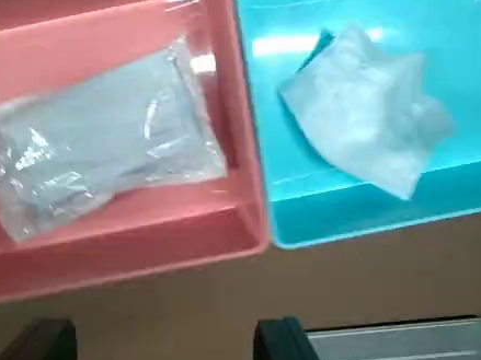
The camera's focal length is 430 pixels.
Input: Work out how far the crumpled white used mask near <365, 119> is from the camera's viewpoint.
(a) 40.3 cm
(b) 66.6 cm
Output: a
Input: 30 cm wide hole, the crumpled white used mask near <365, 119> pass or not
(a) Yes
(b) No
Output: a
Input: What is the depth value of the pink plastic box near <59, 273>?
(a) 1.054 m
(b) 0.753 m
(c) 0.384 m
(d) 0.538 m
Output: c
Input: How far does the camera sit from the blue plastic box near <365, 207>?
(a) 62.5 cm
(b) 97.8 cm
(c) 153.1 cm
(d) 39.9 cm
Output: d
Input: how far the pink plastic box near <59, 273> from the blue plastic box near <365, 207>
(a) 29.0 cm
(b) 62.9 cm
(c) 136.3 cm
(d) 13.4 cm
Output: a
